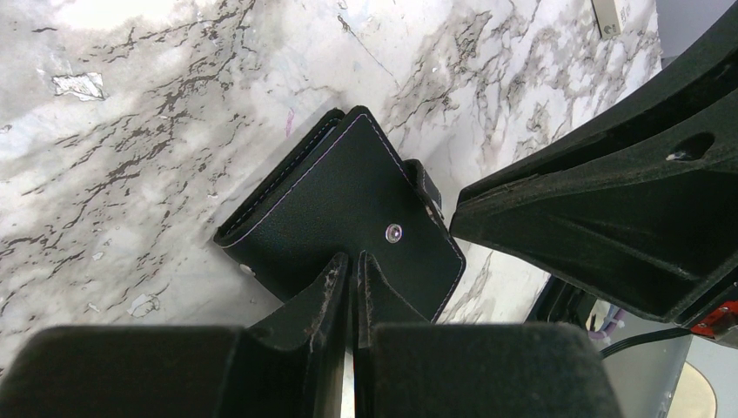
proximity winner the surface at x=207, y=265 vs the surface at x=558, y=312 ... surface at x=207, y=265
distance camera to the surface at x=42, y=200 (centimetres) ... 10.3
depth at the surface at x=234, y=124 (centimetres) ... 13.5
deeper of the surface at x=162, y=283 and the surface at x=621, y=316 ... surface at x=621, y=316
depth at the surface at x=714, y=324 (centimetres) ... 11.9
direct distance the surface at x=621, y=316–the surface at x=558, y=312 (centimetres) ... 16.9
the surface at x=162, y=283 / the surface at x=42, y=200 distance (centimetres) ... 4.1
